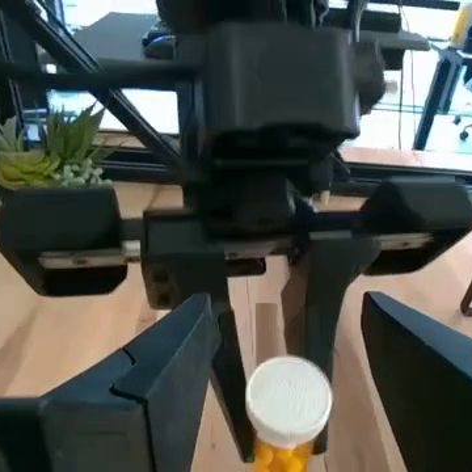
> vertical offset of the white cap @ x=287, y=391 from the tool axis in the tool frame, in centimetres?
It's 3.3 cm down.
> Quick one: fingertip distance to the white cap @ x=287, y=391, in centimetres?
Around 3.4 cm to the white cap @ x=287, y=391.
